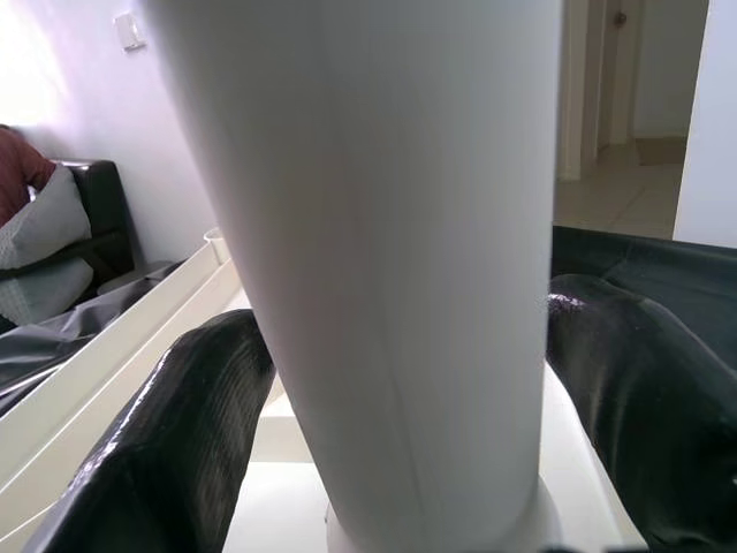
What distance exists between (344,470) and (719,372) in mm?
53

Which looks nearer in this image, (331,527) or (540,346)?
(540,346)

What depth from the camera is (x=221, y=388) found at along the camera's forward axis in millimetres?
69

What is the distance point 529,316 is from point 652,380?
0.021m

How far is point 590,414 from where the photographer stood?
2.91 inches

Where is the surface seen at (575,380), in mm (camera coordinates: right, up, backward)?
(34, -19, -78)

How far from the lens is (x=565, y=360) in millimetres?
81

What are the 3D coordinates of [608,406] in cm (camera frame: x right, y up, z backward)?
(3.5, -2.0, -6.9)

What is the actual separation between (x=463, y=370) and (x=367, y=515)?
0.033m

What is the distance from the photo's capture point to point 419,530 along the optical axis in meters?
0.072

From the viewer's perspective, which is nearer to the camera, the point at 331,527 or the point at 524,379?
the point at 524,379

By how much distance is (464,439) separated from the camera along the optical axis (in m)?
0.063

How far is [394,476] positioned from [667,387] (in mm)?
39

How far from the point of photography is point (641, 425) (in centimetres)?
6.4

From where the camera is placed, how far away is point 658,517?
6.2 cm

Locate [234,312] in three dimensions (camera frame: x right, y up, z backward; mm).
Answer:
(-24, -8, -83)

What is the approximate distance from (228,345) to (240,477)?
2.0 centimetres

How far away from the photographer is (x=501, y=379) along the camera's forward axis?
6.1 cm

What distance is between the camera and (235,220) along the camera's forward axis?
0.057 m

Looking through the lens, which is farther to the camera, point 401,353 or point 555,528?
point 555,528
